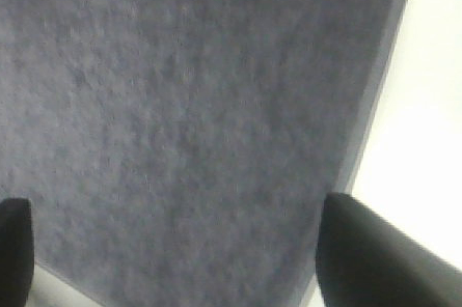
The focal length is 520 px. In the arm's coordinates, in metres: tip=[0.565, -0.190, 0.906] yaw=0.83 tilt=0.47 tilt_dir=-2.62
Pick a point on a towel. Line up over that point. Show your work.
Towel: pixel (163, 75)
Where the gripper would land: (301, 101)
Error right in the picture ≈ -0.075 m
Error up in the picture ≈ 0.007 m
Picture right, in the arm's axes = (cos(yaw), sin(yaw)) = (cos(0.83), sin(0.83)) = (0.675, 0.738)
Picture up, in the arm's axes = (-sin(yaw), cos(yaw)) = (-0.738, 0.675)
Move = error right × picture right + error up × picture up = -0.075 × (0.675, 0.738) + 0.007 × (-0.738, 0.675) = (-0.056, -0.051) m
New position = tip + move = (0.565, -0.190) + (-0.056, -0.051) = (0.509, -0.241) m
Length of the move = √((-0.056)² + (-0.051)²) = 0.076 m
Lined up to begin with (within 0.02 m)? 0.076 ≥ 0.02, so no
